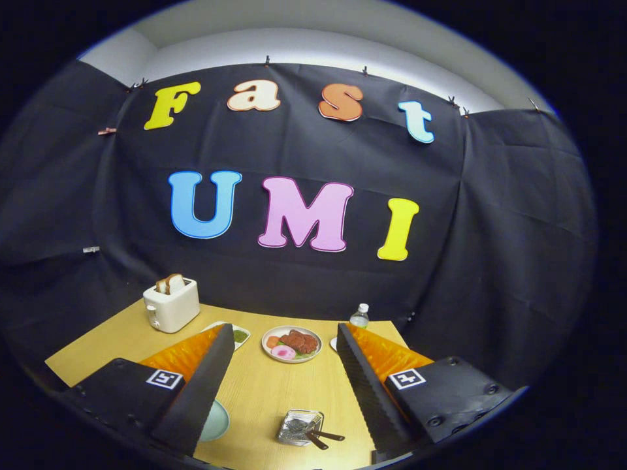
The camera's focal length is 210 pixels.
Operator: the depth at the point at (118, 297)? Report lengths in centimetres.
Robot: I'd say 79.8 cm.
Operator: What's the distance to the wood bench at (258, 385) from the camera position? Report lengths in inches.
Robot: Somewhere near 16.3 in.
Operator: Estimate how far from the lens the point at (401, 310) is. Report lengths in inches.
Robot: Depth: 37.6 in.
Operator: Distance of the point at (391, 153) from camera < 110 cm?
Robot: yes
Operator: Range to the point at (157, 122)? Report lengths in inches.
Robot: Roughly 26.5 in.
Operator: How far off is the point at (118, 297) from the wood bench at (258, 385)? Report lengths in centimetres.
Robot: They're about 106.0 cm apart.
